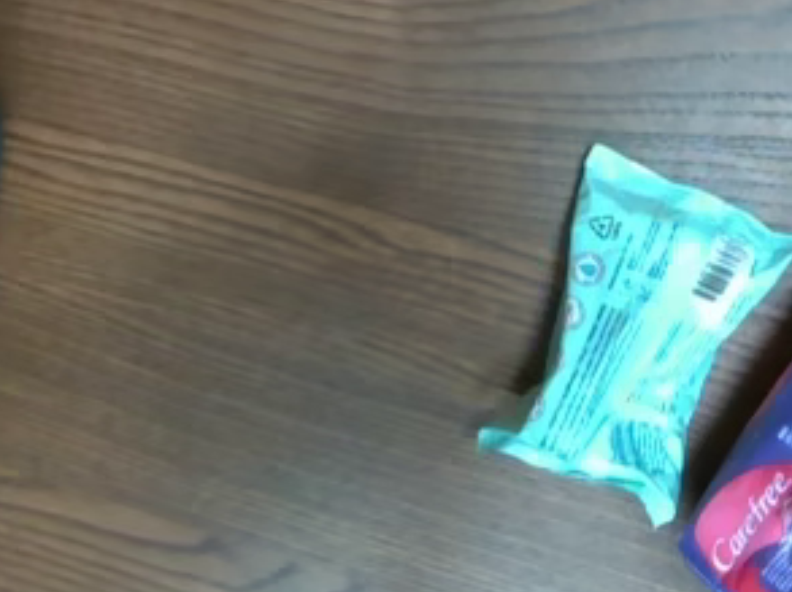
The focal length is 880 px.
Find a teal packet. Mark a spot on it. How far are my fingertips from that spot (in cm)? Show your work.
Where the fingertips would meet: at (359, 590), depth: about 9.5 cm
Teal packet: at (679, 260), depth: about 32.6 cm
Forward = object depth - fingertip depth = 32.6 - 9.5 = 23.1 cm
Right of the fingertips: about 11.7 cm
Down from the fingertips: about -4.1 cm
Total distance = sqrt(forward^2 + right^2 + down^2) = sqrt(23.1^2 + 11.7^2 + (-4.1)^2) = 26.2 cm
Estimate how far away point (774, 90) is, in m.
0.337
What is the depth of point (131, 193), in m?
0.390
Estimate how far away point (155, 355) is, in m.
0.396
